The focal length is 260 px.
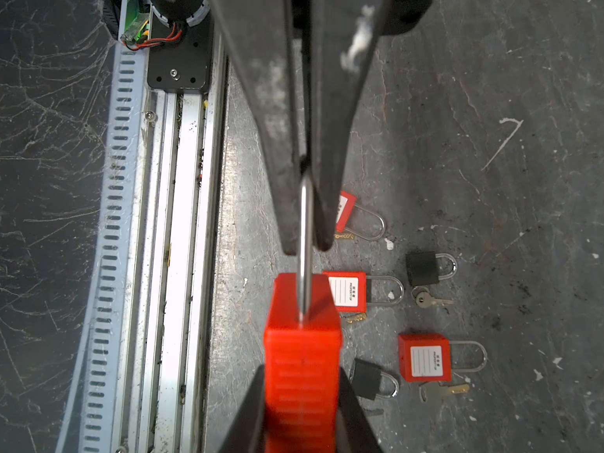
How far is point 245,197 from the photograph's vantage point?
299mm

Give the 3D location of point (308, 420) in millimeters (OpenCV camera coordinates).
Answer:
(2, 49, 71)

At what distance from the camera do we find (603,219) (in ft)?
0.931

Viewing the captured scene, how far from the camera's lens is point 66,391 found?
290mm

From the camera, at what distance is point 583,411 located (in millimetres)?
273

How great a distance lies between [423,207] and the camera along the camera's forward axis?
29.2 centimetres

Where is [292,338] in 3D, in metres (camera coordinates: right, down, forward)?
(-0.003, 0.027, 0.067)

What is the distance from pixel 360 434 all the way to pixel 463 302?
0.275 m

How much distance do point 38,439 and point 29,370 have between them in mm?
72

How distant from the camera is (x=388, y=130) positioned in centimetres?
29.9

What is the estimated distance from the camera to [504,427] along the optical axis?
0.903 ft

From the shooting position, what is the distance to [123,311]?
0.963 ft

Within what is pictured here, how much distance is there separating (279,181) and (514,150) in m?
0.335

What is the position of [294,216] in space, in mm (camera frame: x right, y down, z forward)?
(-2, -2, 71)

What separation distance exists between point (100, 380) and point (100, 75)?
1.079 ft

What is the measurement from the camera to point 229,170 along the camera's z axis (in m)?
0.302

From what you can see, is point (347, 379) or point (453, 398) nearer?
point (347, 379)

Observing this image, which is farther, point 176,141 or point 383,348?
point 176,141

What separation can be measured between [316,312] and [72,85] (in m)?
0.408

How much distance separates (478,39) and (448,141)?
116mm
